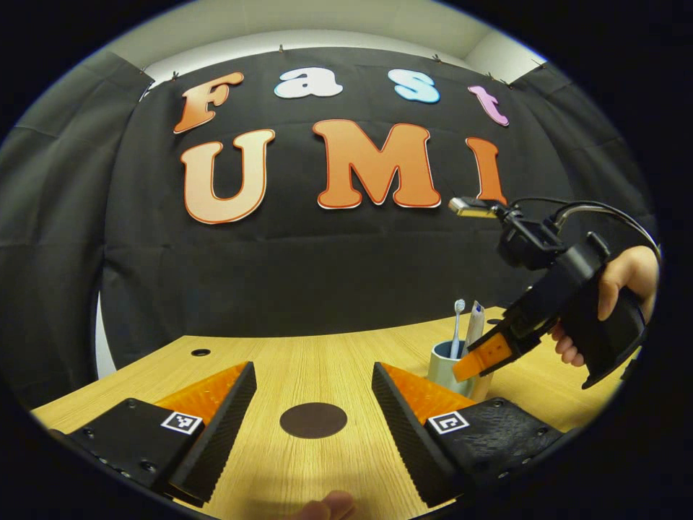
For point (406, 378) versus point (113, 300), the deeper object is point (113, 300).
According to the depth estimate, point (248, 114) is 26.6 cm from the camera.
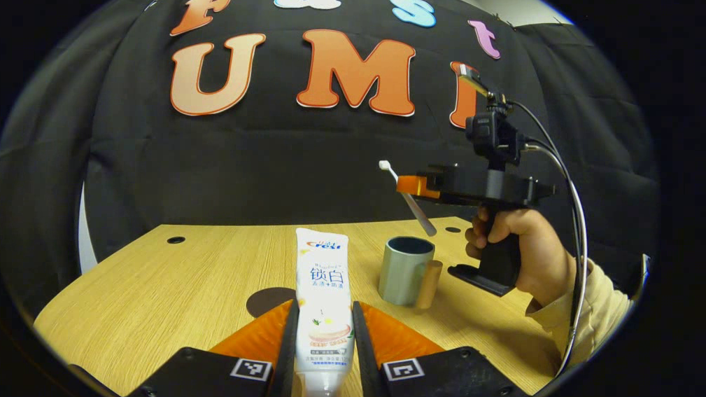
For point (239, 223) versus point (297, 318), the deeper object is point (239, 223).
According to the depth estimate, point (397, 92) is 31.2 cm from the camera.
